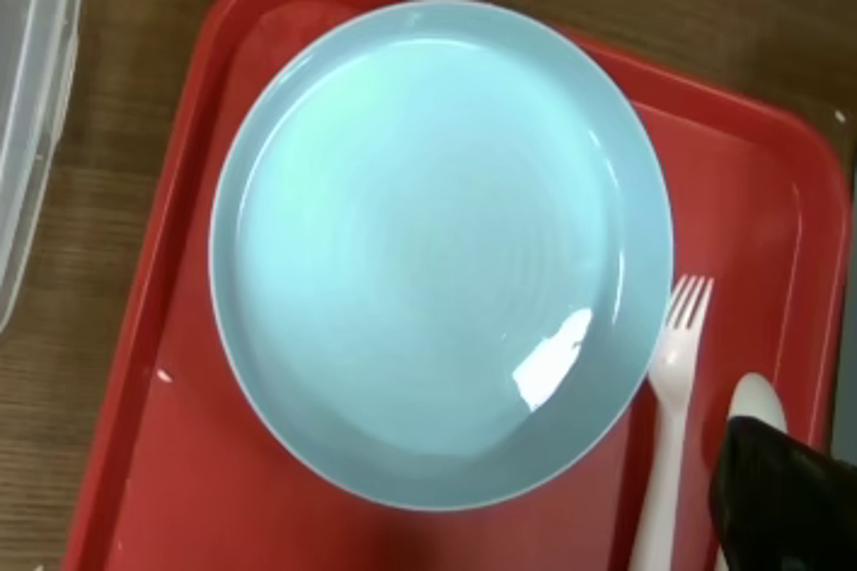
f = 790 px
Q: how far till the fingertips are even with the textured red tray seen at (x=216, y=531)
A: Roughly 12.3cm.
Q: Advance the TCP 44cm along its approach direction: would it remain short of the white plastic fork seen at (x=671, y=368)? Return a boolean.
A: false
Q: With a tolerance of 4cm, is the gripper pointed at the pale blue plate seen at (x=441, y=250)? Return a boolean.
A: false
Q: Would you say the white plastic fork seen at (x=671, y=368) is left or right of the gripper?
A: Right, I think.
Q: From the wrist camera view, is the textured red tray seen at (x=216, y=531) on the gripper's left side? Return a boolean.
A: true
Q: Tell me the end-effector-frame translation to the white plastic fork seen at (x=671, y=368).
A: Move 14.0cm right, 14.2cm down and 18.9cm forward.
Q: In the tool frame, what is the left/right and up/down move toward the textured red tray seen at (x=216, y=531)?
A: Move 4.2cm left and 16.0cm down.
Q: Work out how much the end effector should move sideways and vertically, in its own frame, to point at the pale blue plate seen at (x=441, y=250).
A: The gripper should go 4.0cm right and 8.5cm down.
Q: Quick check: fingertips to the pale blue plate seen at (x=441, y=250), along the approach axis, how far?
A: 19.0cm in the pointing direction.
